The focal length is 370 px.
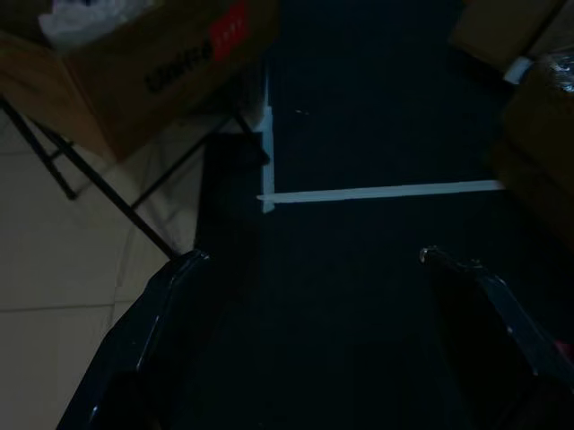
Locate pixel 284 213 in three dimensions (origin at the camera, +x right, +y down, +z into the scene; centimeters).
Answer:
(-1.6, 0.4, 98.4)

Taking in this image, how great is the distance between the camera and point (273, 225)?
0.96m

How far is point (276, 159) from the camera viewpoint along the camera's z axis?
1.11m

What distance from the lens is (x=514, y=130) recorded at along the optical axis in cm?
88.3

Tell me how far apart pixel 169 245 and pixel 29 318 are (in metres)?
0.36

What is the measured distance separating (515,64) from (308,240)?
875 millimetres

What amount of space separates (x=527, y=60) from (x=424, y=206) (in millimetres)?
603

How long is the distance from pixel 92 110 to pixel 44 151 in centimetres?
44.8

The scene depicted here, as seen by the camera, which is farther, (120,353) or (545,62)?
(545,62)

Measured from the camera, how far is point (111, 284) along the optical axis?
0.91 meters

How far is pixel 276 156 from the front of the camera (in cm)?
111.7

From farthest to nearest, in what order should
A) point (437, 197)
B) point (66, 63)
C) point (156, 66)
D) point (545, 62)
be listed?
point (437, 197)
point (545, 62)
point (156, 66)
point (66, 63)

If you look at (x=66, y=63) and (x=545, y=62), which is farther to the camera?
(x=545, y=62)

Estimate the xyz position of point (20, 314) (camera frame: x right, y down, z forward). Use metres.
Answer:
(-0.645, 0.247, 0.874)

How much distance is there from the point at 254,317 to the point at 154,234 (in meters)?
0.29

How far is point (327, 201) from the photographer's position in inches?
39.39

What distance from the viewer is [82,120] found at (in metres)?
0.53

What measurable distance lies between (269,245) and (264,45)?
0.46m

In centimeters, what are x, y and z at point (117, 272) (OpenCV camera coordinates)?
(-43.9, 15.4, 92.6)

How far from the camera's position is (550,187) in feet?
2.82

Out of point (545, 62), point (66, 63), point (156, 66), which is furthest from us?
point (545, 62)

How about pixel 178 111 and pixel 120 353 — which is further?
pixel 178 111

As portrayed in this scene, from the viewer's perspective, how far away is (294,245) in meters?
0.92
